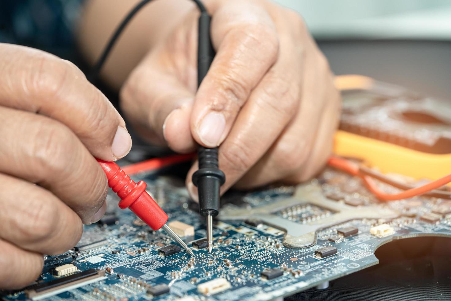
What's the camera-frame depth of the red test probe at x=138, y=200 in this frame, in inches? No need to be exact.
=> Somewhere near 10 inches.
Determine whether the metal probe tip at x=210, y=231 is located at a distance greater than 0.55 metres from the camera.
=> no
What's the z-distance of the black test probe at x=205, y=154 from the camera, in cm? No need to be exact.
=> The black test probe at x=205, y=154 sits about 28 centimetres away.
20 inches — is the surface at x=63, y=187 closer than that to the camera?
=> yes
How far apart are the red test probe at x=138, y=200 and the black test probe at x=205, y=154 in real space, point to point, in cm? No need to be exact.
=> Around 5 centimetres, point to point.
